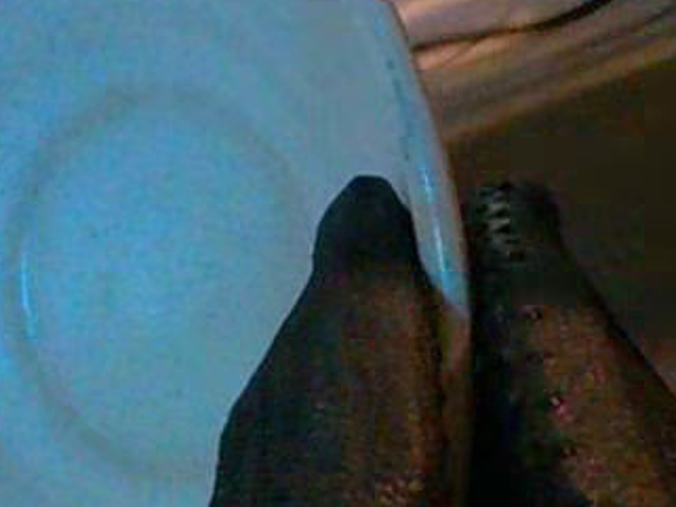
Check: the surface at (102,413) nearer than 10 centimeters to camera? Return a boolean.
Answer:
False
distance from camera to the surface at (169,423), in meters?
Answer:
0.148 meters.
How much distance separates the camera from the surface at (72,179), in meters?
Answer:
0.153 meters.
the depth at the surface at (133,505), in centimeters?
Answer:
15.2 centimeters.
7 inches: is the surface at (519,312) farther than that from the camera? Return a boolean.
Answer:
False
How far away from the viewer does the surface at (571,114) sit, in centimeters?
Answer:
38.9 centimeters.
